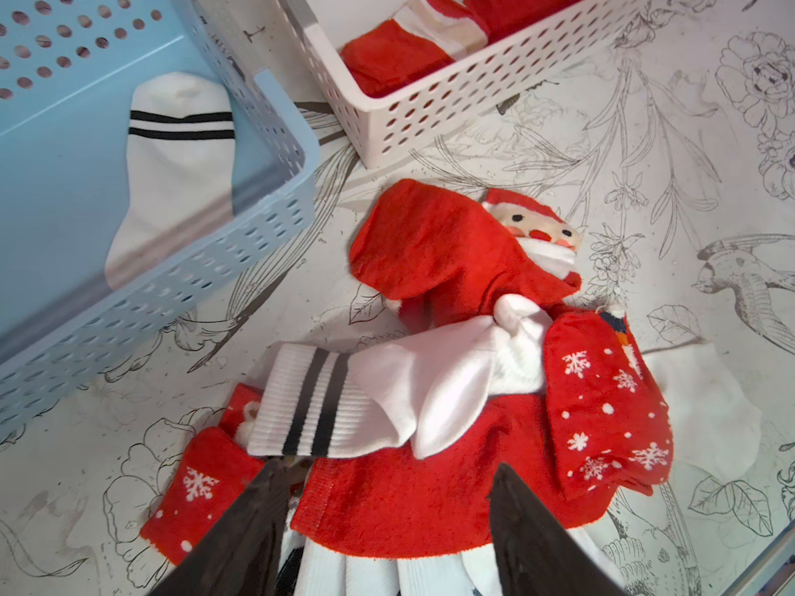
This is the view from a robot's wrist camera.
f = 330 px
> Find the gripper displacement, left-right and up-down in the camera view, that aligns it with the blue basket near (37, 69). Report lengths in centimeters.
25.4 cm left, 11.4 cm up
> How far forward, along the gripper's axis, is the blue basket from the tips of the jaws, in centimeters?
22.1 cm
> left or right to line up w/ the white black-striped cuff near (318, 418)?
left
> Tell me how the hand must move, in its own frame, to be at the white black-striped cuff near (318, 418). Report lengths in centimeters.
4.2 cm left, 6.5 cm down, 8.4 cm forward
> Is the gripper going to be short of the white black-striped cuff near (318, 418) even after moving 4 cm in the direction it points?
yes
